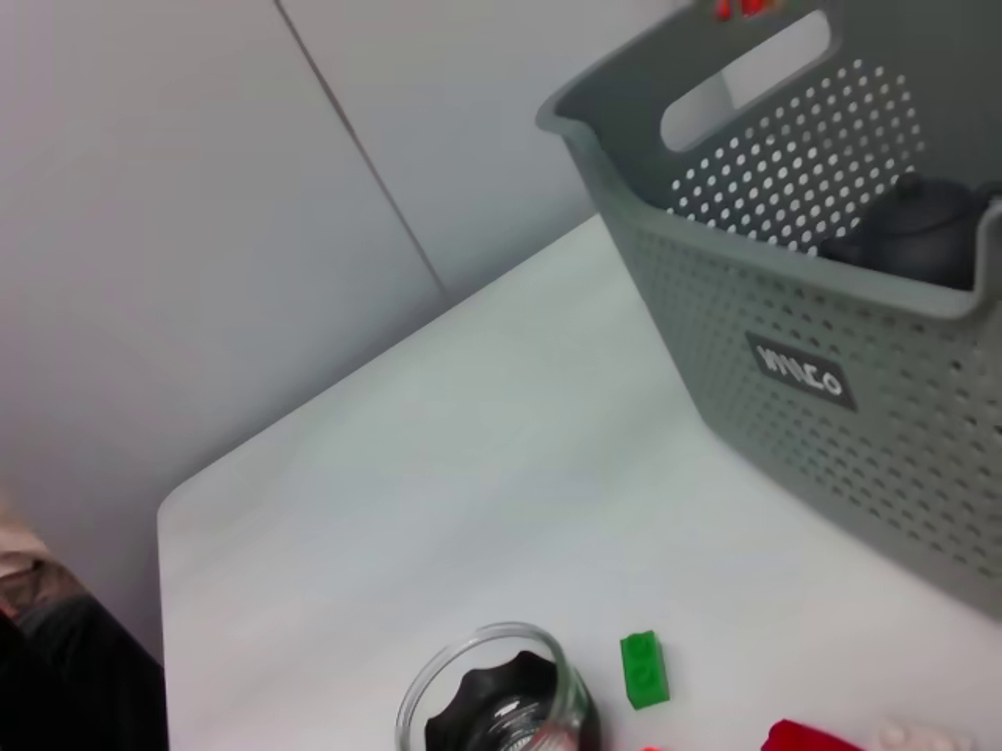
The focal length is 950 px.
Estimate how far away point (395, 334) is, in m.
0.844
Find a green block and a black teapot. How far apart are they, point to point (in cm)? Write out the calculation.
Green block: at (645, 676), depth ≈ 39.6 cm
Black teapot: at (916, 233), depth ≈ 48.5 cm
Offset in the image plane ≈ 24.8 cm
Depth offset = 48.5 − 39.6 = 8.9 cm
Distance = √(offset in the image plane² + depth offset²) = √(24.8² + 8.9²) = 26.3 cm
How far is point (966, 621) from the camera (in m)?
0.357
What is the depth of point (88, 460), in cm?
77.5
